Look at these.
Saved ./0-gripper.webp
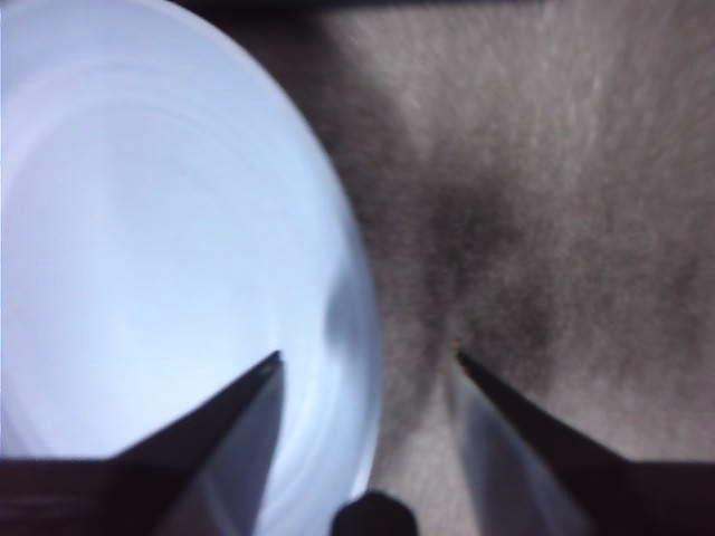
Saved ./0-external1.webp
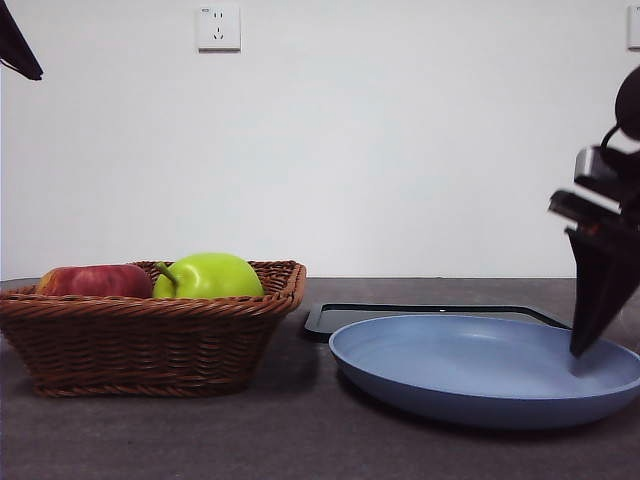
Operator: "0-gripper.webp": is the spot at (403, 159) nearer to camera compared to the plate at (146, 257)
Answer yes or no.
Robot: yes
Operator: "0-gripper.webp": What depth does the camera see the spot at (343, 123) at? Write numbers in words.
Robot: fourteen centimetres
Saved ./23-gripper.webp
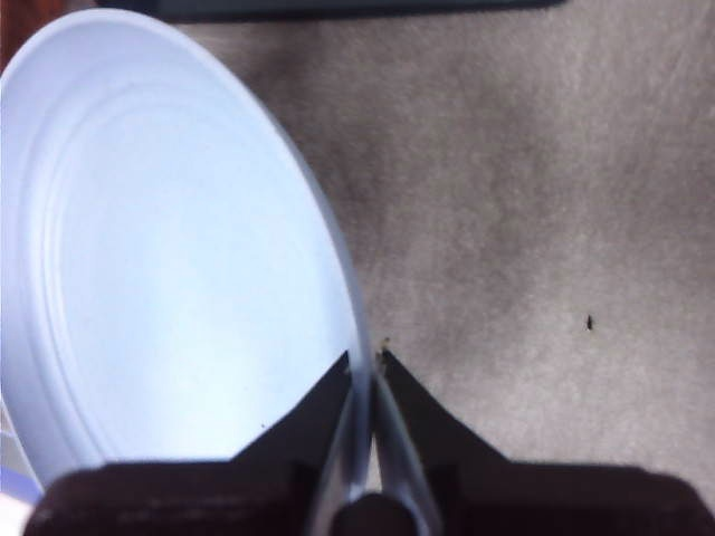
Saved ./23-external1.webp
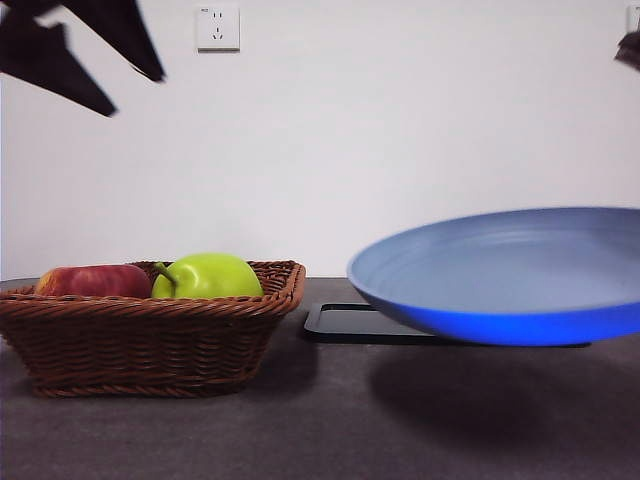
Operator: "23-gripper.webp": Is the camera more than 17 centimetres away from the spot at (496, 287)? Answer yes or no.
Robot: yes
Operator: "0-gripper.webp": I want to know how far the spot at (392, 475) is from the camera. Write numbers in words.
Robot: fifteen centimetres
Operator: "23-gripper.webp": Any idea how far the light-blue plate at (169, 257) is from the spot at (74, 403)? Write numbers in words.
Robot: nine centimetres
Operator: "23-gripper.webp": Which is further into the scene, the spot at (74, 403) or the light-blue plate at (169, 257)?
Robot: the spot at (74, 403)
